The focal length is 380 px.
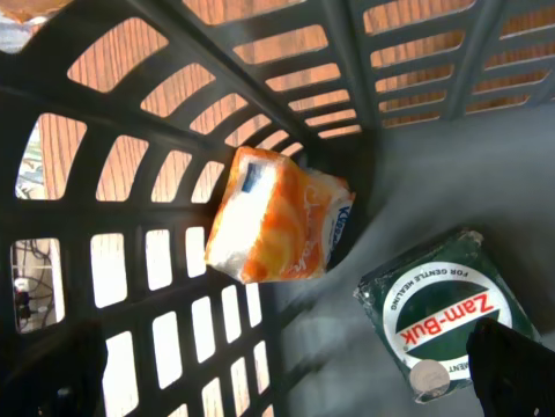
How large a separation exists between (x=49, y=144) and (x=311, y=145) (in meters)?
0.238

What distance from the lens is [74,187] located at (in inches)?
3.92

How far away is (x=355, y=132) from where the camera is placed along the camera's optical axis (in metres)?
0.188

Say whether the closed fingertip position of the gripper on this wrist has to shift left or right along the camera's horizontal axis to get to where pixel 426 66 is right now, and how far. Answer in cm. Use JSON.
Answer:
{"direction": "right", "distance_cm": 4.8}

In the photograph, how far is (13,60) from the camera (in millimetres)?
72

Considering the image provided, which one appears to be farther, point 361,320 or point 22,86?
point 361,320

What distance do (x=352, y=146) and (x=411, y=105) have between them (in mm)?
38

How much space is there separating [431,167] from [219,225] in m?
0.113

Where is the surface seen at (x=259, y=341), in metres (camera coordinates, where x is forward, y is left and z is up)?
(0.197, 0.009, -0.070)

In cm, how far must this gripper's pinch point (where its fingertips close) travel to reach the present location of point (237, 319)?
9.1

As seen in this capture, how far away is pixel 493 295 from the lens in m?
0.165

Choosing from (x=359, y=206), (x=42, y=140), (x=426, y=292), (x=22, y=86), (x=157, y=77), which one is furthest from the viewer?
(x=42, y=140)

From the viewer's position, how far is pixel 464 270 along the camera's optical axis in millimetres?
168

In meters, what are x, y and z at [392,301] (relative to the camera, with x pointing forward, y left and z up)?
(0.178, -0.055, -0.044)

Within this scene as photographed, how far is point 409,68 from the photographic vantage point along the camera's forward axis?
122 mm

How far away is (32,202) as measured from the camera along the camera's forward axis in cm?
9.0

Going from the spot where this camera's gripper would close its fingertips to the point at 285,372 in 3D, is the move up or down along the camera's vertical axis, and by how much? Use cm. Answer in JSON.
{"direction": "down", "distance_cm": 6.0}

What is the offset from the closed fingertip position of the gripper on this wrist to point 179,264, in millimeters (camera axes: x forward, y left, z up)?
(51, 39, 12)

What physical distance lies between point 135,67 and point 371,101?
0.297ft

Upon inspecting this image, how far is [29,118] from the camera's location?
0.081 metres

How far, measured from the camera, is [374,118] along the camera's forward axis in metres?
0.167

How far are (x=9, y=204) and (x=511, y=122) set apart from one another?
199mm

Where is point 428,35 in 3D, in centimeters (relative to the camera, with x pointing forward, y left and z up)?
(10.1, -4.1, 4.7)

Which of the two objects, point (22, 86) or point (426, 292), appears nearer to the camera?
point (22, 86)

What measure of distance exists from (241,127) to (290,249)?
0.174 feet

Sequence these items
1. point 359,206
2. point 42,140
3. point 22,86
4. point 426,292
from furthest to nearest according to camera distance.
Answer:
point 42,140, point 359,206, point 426,292, point 22,86
